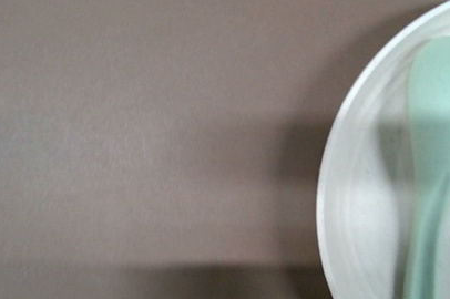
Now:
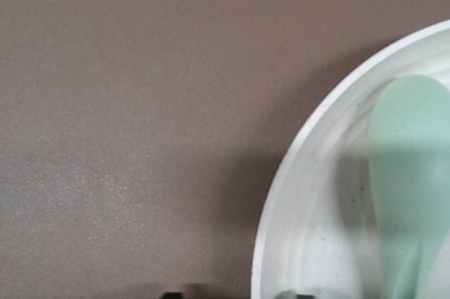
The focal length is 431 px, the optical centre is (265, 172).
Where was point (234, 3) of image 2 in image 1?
out of view
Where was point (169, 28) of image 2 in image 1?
out of view
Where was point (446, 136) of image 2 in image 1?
out of view
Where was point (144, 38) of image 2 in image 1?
[219, 6]
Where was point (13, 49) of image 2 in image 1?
[111, 17]
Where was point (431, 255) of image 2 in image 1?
out of view
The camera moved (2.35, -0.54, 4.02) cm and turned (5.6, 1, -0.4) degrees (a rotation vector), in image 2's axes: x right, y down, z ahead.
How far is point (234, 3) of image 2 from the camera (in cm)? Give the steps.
Match in image 1: out of view, so can't triangulate
Depth ≈ 17.6 cm
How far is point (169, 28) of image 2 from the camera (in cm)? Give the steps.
Match in image 1: out of view, so can't triangulate
Depth ≈ 17.4 cm
